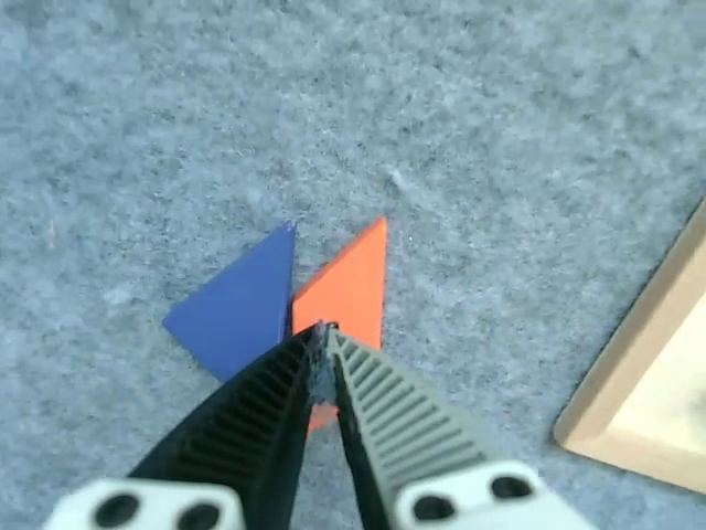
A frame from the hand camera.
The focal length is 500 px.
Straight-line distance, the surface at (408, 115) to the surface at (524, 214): 4.2 centimetres.
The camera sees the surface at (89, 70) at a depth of 12.1 centimetres.
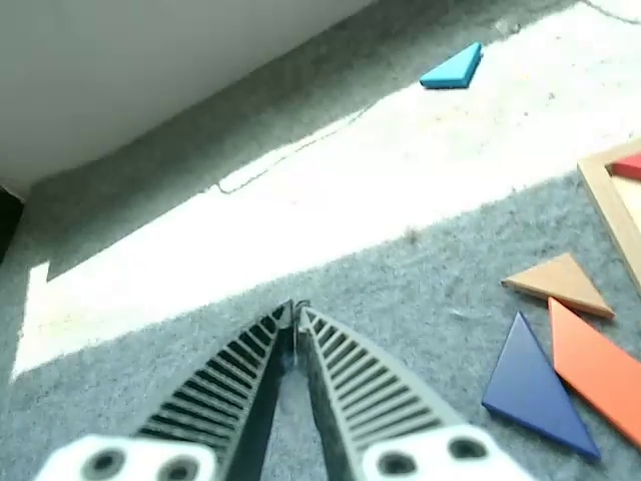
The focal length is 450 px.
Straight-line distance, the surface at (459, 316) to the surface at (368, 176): 12.3 centimetres.
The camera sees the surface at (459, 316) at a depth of 23.8 centimetres.
